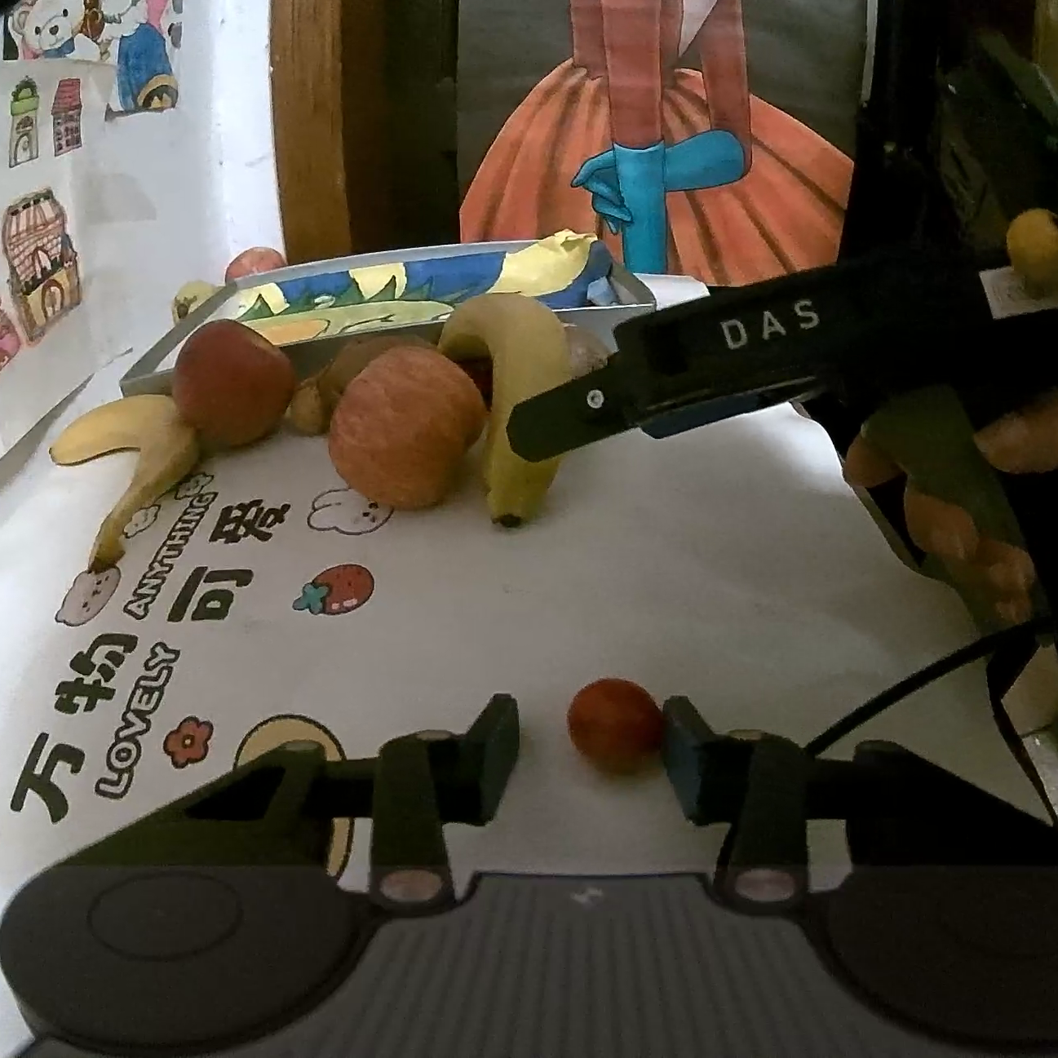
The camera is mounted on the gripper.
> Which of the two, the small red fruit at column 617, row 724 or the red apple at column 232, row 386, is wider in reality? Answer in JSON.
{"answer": "red apple"}
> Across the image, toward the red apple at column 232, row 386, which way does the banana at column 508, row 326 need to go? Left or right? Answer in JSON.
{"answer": "left"}
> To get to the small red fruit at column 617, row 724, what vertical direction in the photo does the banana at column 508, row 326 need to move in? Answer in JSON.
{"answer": "down"}
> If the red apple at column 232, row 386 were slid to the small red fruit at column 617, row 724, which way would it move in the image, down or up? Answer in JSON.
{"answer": "down"}
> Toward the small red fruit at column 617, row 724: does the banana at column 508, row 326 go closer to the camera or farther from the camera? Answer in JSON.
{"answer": "closer"}
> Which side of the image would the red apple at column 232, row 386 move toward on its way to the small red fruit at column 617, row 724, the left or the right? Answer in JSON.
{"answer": "right"}
